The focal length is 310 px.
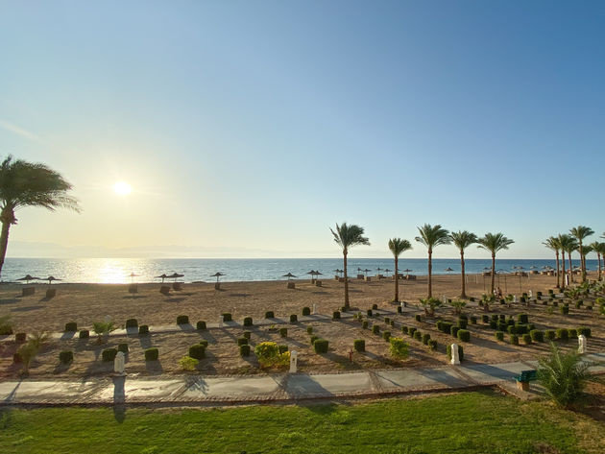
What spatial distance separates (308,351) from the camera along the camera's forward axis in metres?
16.3

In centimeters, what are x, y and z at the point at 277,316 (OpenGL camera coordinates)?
(-222, -780, -2716)

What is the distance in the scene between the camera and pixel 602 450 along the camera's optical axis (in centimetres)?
711

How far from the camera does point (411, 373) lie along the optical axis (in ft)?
40.8

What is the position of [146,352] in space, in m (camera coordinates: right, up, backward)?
(-7.53, -6.07, -15.01)

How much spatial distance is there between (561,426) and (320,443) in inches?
254

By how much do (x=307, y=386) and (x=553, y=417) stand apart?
24.0ft

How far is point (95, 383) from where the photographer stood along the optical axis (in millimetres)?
11742

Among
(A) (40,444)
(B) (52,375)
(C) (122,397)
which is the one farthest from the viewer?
(B) (52,375)

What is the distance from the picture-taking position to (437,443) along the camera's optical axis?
740 cm

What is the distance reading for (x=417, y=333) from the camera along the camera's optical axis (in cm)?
1833

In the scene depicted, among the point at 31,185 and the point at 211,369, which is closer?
the point at 211,369

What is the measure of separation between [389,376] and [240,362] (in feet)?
22.4

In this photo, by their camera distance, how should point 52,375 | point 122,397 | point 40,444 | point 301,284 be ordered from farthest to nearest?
point 301,284, point 52,375, point 122,397, point 40,444

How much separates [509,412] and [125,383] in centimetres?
1297

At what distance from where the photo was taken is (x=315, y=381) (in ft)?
38.5

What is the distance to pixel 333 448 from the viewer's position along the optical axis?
23.9ft

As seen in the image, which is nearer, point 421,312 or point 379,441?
point 379,441

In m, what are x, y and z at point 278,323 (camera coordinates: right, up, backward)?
(-1.87, -7.40, -23.75)

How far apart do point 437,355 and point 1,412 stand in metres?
16.8

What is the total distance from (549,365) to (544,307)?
2507cm

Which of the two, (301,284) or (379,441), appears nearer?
(379,441)

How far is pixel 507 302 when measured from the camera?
3197cm
